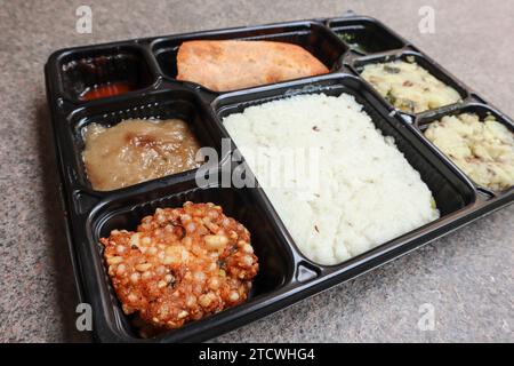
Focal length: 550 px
Which is nearer in depth, the browned bread piece or the point at x=470, y=243?
=> the point at x=470, y=243
How far from the camera would you say the white rice portion is?
=> approximately 31.5 centimeters
How far away does the point at x=457, y=138 sit from the point where this was shot?
=> approximately 33.9 centimeters
What's the range from the camera to the point at x=176, y=129?
=> approximately 31.7 centimeters
